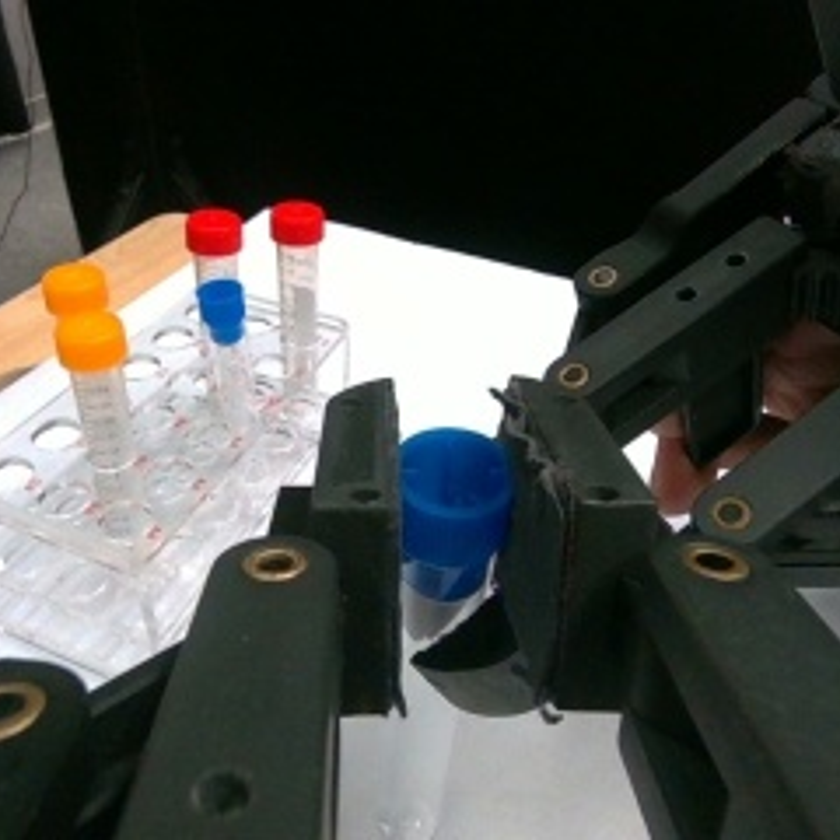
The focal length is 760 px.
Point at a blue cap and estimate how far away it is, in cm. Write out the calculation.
Location: (453, 460)
Opposite edges: (455, 428), (455, 596)
Span in the image = 596 − 428 = 168 px
True span ≈ 2.1 cm
Distance from the camera = focal length × true span / span in the image = 760 × 2.1 / 168 = 9.5 cm
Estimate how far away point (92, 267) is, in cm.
26.4
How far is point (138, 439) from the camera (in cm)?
27.2
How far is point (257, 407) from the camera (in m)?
0.29
